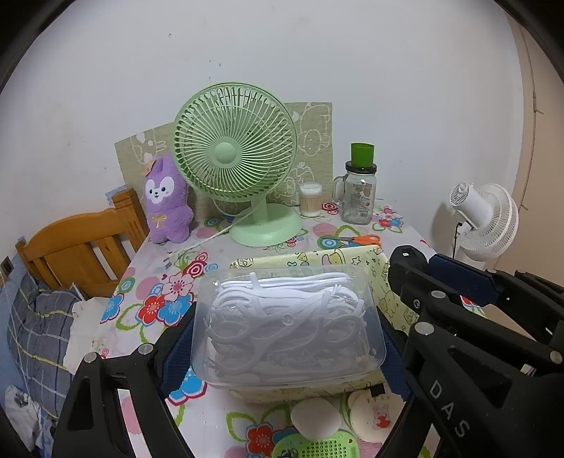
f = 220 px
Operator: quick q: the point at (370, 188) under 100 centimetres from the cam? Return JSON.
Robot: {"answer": true}
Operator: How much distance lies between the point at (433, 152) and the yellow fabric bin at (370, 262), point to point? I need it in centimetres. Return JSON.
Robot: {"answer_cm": 56.8}
